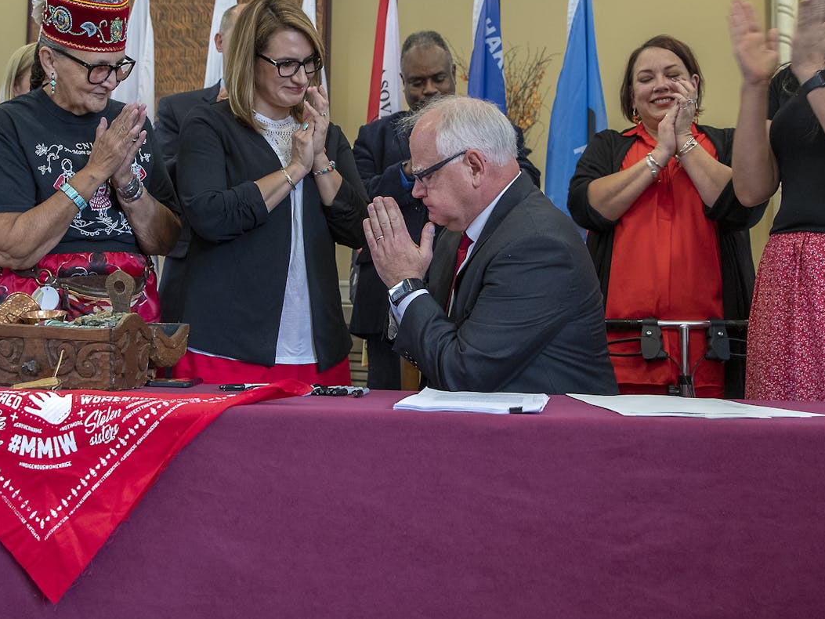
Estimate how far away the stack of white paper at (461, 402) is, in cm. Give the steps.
Opposite edges: (401, 399), (546, 405)
Physical size ≈ 23.5 cm
Apparent size = √((546 − 401)² + (405 − 399)²) = 145 px
Focal length ≈ 940 px
Depth = focal length × physical size ÷ apparent size = 940 × 23.5 ÷ 145 = 152.3 cm
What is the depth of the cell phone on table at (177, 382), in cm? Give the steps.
Opposite edges: (147, 382), (199, 383)
Physical size ≈ 10.3 cm
Apparent size = √((199 − 147)² + (383 − 382)²) = 52 px
Depth = focal length × physical size ÷ apparent size = 940 × 10.3 ÷ 52 = 186.2 cm
